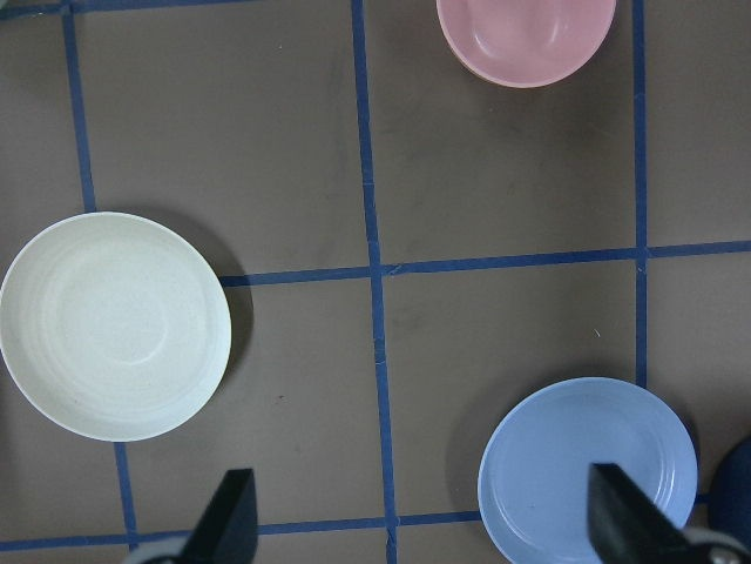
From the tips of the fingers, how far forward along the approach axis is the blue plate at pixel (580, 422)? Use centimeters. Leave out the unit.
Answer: 33.4
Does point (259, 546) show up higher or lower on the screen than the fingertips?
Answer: lower
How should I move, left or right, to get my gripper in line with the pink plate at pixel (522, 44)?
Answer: right
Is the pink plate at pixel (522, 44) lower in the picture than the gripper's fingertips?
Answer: no
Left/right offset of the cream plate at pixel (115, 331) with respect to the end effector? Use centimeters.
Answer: left by 24.9
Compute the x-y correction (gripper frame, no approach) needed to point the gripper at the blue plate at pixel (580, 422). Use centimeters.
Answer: right by 17.4 and down by 10.4
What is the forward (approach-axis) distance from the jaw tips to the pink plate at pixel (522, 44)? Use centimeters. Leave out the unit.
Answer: 31.9
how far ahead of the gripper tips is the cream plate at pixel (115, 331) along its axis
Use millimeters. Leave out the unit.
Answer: 327
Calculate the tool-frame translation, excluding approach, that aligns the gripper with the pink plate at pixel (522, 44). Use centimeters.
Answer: right by 10.9 and up by 23.0
